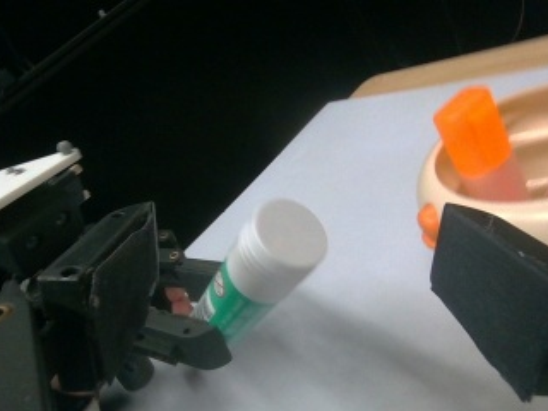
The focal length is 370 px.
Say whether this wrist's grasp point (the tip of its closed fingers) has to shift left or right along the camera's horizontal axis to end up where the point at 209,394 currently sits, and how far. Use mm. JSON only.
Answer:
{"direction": "left", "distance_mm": 54}

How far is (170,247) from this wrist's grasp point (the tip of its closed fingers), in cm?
10.8

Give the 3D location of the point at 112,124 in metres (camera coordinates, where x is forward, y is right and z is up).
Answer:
(0.993, -0.441, 0.222)

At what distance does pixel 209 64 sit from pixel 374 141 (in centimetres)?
81.3

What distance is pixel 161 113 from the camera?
1.052 meters

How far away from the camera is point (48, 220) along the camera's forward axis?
18.4cm

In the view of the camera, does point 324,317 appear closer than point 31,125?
Yes

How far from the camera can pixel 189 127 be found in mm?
1096

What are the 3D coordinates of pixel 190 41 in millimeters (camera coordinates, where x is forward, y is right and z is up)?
(1065, -241, 474)

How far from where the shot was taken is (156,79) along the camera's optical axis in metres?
1.034

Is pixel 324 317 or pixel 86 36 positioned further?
pixel 86 36

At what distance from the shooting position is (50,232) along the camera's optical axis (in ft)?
0.615

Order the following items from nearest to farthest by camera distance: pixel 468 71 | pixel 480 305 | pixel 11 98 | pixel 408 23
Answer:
pixel 480 305, pixel 468 71, pixel 11 98, pixel 408 23

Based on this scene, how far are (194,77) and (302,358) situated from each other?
0.985 metres

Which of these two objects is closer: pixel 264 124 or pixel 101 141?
pixel 101 141

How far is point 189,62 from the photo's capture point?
1071 millimetres

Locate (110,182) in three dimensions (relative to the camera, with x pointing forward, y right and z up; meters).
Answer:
(1.009, -0.453, 0.064)

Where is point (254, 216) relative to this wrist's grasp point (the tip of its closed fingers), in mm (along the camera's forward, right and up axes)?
(0, -10, 3)

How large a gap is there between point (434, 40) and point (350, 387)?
1473mm

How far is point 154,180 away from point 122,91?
0.849 ft

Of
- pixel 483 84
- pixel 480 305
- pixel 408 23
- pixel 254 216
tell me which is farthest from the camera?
pixel 408 23

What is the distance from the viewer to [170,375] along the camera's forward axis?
33.0cm

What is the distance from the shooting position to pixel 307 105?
1289 millimetres

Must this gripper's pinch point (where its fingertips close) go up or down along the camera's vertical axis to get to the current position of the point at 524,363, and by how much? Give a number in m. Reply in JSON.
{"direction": "down", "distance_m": 0.022}

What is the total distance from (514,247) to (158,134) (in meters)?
1.074

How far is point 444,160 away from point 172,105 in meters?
0.992

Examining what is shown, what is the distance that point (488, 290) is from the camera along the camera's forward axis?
77 mm
